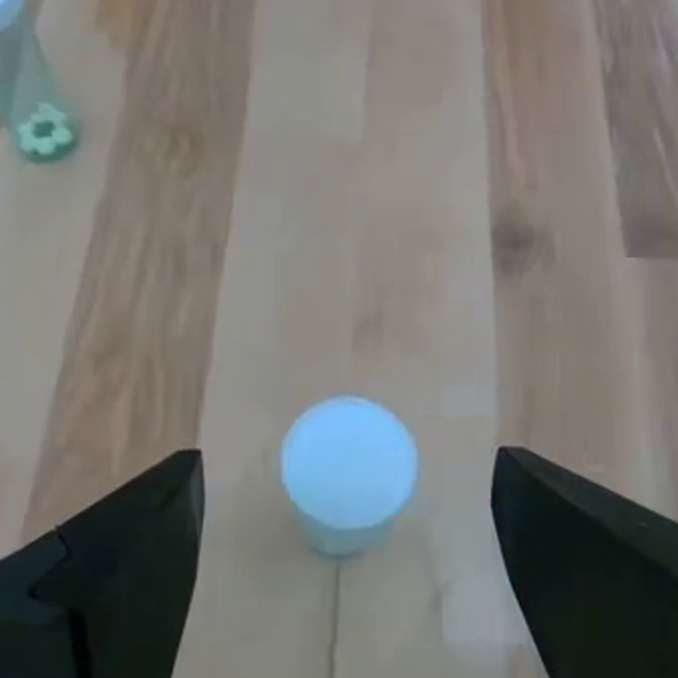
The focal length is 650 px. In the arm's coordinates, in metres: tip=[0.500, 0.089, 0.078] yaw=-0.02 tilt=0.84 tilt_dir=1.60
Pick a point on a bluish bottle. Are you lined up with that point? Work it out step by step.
Bluish bottle: at (347, 473)
Where the gripper would land if it went straight down: (351, 499)
Offset right in the picture ~ 0.000 m
Offset up in the picture ~ 0.004 m
Picture right, in the arm's axes = (cos(yaw), sin(yaw)) = (cos(-0.02), sin(-0.02)) = (1.000, -0.020)
Picture up, in the arm's axes = (-sin(yaw), cos(yaw)) = (0.020, 1.000)
Move = offset right * picture right + offset up * picture up = 0.000 * (1.000, -0.020) + 0.004 * (0.020, 1.000) = (0.000, 0.004) m
New position = tip + move = (0.500, 0.089) + (0.000, 0.004) = (0.500, 0.093) m
Distance to move = sqrt(0.000**2 + 0.004**2) = 0.004 m
Lined up (within 0.02 m)? 0.004 < 0.02, so yes
